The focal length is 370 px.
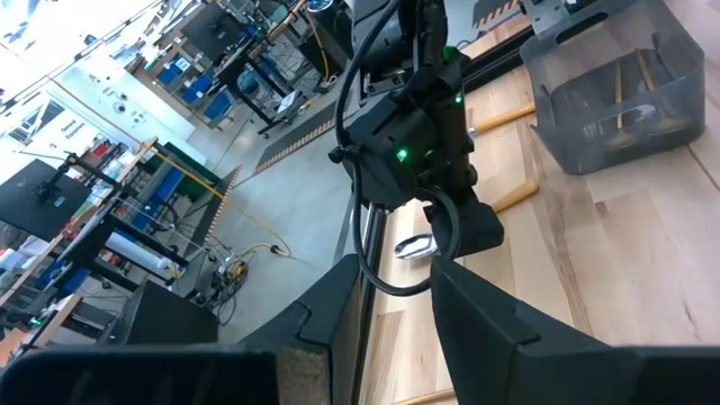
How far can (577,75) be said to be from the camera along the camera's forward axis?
48.4cm

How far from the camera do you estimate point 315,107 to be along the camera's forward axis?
14.081ft

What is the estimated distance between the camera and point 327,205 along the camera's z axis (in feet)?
8.665

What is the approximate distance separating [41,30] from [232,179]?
2.782 meters

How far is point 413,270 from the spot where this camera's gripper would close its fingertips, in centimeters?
36.6

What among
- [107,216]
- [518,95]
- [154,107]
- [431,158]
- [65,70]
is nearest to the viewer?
[431,158]

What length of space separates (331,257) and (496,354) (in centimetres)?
217.2

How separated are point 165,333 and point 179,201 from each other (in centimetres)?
302.3

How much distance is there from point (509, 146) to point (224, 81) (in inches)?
164.28

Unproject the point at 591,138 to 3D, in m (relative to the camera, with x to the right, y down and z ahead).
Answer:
(0.222, -0.065, 0.353)

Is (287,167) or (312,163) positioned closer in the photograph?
(312,163)

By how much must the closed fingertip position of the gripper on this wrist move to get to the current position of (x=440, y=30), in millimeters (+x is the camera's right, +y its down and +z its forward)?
(49, -154, 170)

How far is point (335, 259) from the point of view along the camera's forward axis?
2.162m

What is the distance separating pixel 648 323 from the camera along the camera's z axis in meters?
0.272

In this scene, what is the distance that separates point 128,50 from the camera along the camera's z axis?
4.927 metres

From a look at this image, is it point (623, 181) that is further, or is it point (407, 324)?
point (407, 324)

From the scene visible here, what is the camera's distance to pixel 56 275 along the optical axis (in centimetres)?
272.6

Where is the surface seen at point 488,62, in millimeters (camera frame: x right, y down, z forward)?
(222, -254, 642)

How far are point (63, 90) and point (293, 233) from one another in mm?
3882

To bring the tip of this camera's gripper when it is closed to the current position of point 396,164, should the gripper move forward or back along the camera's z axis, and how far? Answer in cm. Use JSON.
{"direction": "forward", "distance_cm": 16.7}

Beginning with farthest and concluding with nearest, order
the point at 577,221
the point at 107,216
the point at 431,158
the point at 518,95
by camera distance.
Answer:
the point at 107,216, the point at 518,95, the point at 577,221, the point at 431,158

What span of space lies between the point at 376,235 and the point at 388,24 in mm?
320

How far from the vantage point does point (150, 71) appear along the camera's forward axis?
17.079 ft

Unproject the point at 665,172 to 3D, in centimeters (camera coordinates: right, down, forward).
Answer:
(27.9, -3.1, 33.3)

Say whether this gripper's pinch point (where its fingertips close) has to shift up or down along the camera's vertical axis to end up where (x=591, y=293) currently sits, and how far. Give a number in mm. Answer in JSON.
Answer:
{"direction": "down", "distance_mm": 56}

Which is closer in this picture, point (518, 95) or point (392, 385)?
point (392, 385)

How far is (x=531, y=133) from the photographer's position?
47.9 centimetres
